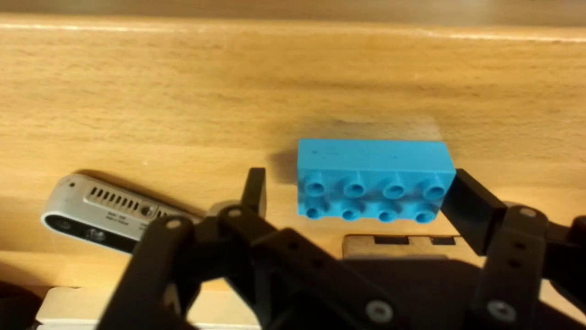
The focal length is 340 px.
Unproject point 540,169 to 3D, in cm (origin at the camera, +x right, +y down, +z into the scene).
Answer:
(11.3, 0.1, 15.5)

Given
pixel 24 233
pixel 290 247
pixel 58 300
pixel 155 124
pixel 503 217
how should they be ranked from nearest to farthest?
pixel 290 247, pixel 503 217, pixel 155 124, pixel 24 233, pixel 58 300

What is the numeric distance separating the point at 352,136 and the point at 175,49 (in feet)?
0.266

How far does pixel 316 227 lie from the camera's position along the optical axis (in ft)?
0.642

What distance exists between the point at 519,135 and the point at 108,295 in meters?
0.304

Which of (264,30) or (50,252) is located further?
(50,252)

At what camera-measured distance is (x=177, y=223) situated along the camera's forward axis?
0.348ft

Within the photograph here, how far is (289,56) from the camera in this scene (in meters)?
0.127

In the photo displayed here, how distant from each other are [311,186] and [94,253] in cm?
18.4

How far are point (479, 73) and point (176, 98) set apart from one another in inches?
4.76

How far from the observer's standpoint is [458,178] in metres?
0.147

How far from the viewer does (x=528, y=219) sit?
0.113 m

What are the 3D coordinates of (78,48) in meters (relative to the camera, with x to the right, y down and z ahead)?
(-0.084, -0.046, 0.131)

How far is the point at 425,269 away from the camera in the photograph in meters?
0.091

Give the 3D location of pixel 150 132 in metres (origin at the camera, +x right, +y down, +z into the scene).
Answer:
(-0.067, -0.016, 0.157)

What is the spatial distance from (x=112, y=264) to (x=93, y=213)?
9.9 cm

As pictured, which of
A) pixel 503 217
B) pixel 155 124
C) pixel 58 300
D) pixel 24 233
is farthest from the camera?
pixel 58 300

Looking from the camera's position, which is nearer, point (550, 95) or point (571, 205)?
point (550, 95)

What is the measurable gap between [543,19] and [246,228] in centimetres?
12.9

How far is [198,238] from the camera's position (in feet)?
0.359

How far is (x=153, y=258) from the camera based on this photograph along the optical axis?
91 millimetres

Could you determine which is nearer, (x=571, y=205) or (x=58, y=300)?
(x=571, y=205)

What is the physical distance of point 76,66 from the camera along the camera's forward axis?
0.447 feet
